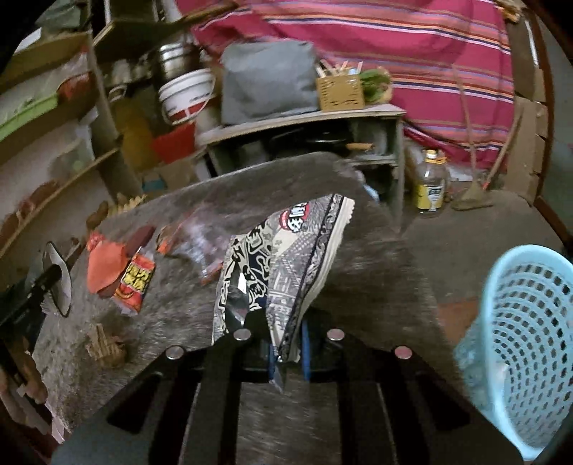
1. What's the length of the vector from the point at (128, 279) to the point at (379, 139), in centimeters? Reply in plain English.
Straight-line distance, the point at (128, 279) to the point at (379, 139): 83.8 cm.
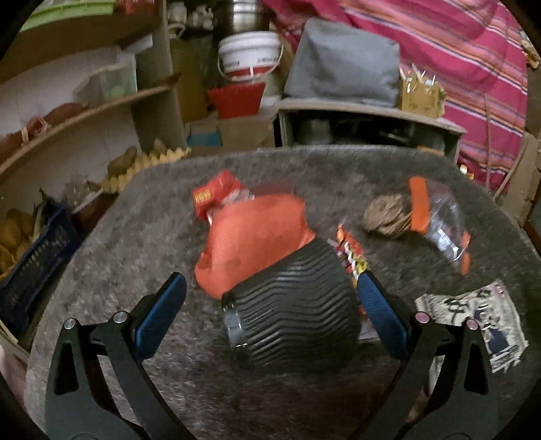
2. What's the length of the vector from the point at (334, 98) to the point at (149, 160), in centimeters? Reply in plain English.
Straight-line distance, the point at (334, 98) to the point at (149, 160): 76.1 cm.
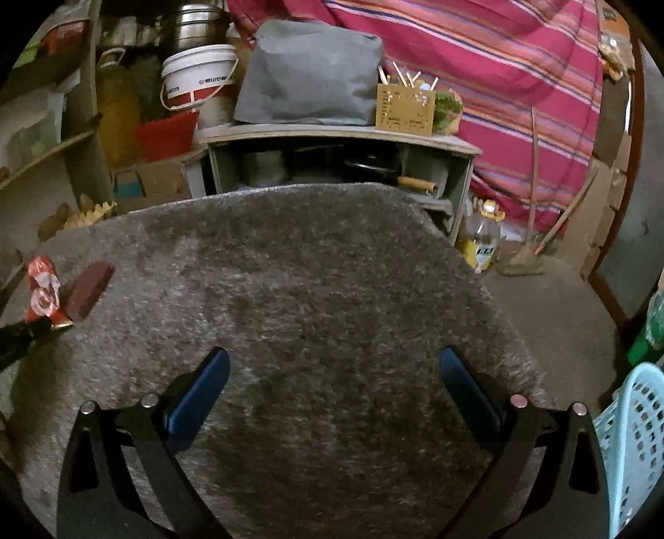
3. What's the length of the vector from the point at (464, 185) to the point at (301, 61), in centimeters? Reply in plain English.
Straight-line distance, the point at (464, 185) to the point at (301, 61): 57.2 cm.
